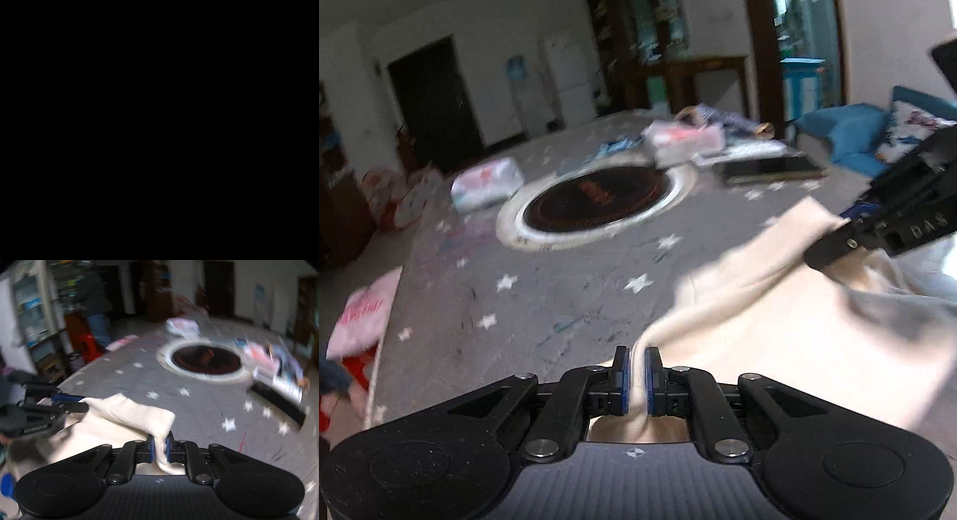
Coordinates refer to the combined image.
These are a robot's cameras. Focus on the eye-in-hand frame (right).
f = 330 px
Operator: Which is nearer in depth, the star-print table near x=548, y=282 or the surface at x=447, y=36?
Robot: star-print table near x=548, y=282
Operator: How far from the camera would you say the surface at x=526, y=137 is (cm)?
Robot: 436.8
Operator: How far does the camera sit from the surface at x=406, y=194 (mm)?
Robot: 2637
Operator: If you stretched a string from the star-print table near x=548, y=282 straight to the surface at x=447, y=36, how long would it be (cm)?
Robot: 491.8
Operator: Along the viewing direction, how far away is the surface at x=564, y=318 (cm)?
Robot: 27.0
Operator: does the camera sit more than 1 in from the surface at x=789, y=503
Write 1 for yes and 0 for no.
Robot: 1
